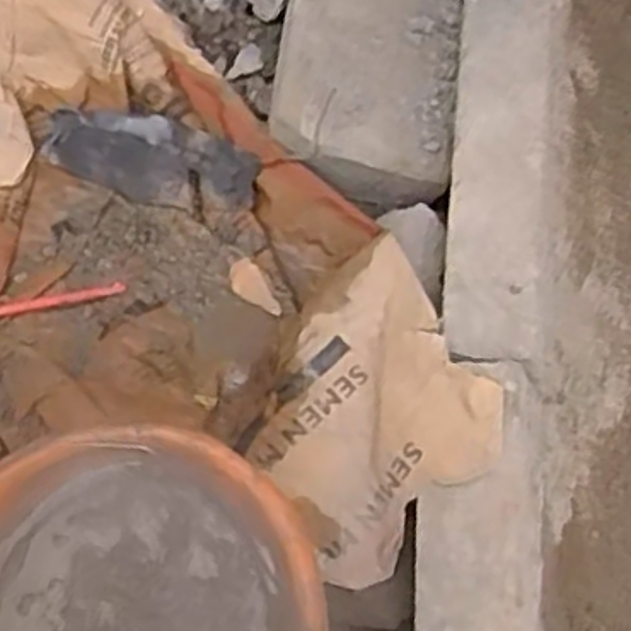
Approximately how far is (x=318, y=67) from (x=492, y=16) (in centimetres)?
16.2

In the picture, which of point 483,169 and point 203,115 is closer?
point 483,169

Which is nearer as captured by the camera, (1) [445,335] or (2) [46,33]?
(1) [445,335]

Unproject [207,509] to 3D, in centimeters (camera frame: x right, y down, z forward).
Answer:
(-7.6, 13.6, 67.5)

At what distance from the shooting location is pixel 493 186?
0.811 meters

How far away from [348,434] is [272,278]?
18.9cm

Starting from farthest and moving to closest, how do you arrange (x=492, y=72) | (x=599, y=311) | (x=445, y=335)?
1. (x=599, y=311)
2. (x=492, y=72)
3. (x=445, y=335)

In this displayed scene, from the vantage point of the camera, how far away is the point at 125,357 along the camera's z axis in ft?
2.735

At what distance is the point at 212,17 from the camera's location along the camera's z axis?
0.988 metres

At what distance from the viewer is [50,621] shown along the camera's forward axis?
656mm

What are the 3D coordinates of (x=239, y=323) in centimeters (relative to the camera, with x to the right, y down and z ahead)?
(-6.8, 0.7, 87.0)

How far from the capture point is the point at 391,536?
29.60 inches

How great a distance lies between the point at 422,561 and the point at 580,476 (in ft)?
0.775

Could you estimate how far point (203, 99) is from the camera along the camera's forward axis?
923 mm

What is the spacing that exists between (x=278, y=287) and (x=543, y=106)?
0.905 feet

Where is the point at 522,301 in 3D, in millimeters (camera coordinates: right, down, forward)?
(164, -11, 774)

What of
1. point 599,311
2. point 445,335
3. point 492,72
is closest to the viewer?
point 445,335

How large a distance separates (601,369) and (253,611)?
1.462ft

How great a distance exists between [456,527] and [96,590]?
0.258m

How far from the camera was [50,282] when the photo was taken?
0.868 metres

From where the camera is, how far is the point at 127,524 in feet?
2.224

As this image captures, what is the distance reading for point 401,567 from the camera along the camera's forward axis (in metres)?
0.725
